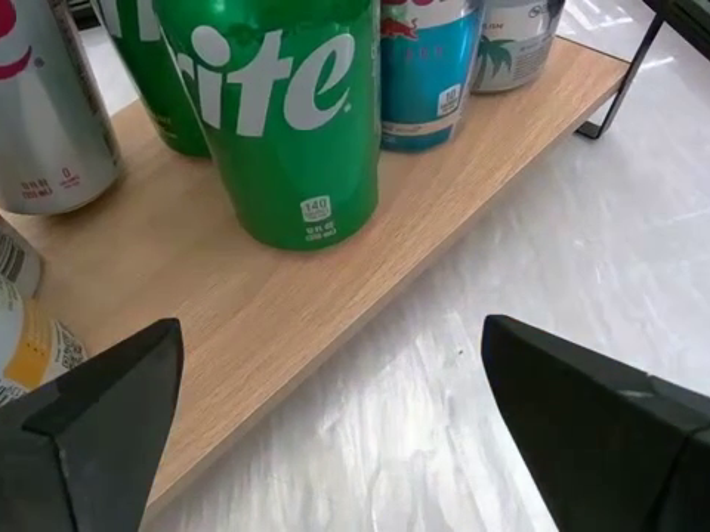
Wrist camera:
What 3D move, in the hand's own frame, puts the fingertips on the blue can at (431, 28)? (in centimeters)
Right: 4.1 cm, up: 7.6 cm, forward: 9.5 cm.

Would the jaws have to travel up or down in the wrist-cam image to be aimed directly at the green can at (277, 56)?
Up.

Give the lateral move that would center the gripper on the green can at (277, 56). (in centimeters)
Left: 1.3 cm.

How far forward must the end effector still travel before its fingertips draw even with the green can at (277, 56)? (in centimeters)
~3.9 cm.

